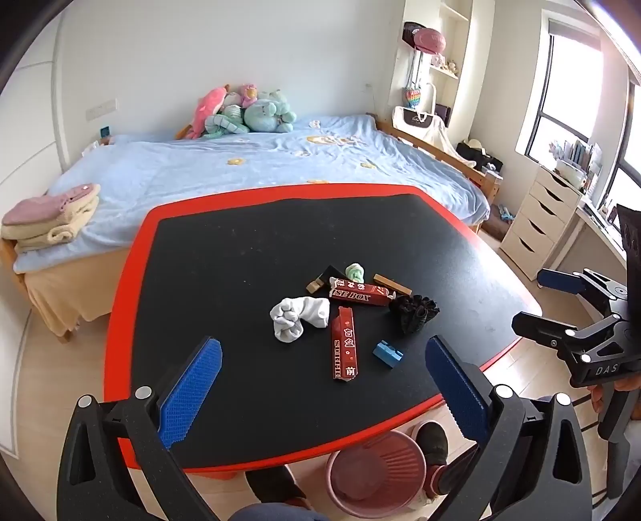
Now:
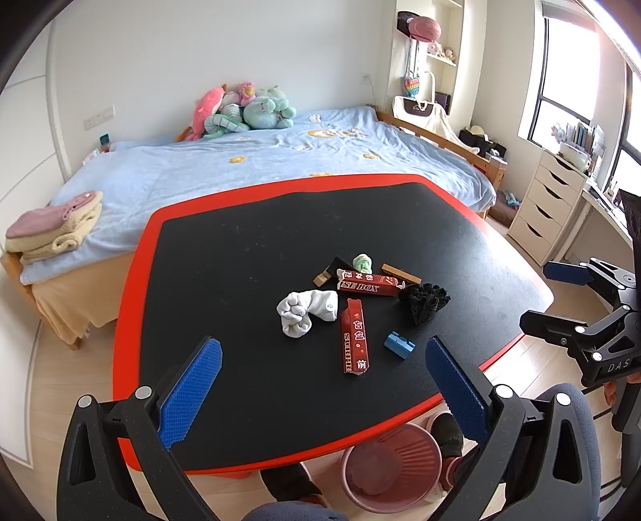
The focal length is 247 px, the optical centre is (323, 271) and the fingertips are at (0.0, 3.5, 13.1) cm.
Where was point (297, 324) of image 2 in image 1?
[289, 329]
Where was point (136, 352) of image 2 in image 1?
[129, 349]
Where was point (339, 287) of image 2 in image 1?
[331, 295]
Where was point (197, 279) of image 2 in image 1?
[192, 280]
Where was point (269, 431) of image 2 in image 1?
[260, 432]
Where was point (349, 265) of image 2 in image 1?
[341, 274]
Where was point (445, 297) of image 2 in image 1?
[434, 309]
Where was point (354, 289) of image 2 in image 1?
[346, 298]
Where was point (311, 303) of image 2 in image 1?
[303, 310]
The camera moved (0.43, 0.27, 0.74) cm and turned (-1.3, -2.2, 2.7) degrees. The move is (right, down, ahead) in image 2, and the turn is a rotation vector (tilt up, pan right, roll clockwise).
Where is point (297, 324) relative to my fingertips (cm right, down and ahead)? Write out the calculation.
Match in image 1: (289, 329)
Lens distortion: small
Without the rotation = (289, 329) rotated by (1.3, 2.2, -2.7) degrees = (301, 324)
Shift in x = 301 − 297 = 4 px, too small to triangulate
Depth ≈ 25.9 cm
Right of the camera = (x − centre x) × depth ÷ focal length = (297 − 323) × 25.9 ÷ 247 = -2.7 cm
Down from the camera = (y − centre y) × depth ÷ focal length = (324 − 271) × 25.9 ÷ 247 = 5.6 cm
Offset = (right, down, depth) − fingertips = (-2.7, 5.6, 25.9) − (0.0, 3.5, 13.1) = (-2.7, 2.1, 12.8) cm
Between the fingers? no
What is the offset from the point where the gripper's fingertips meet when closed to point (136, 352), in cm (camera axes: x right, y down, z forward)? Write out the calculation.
Match in image 1: (129, 349)
Lens distortion: too large to triangulate
Depth ≈ 23.2 cm
Right of the camera ≈ -23.5 cm
Down from the camera ≈ 10.1 cm
Offset = (right, down, depth) − fingertips = (-23.5, 10.1, 23.2) − (0.0, 3.5, 13.1) = (-23.5, 6.6, 10.1) cm
Between the fingers? no
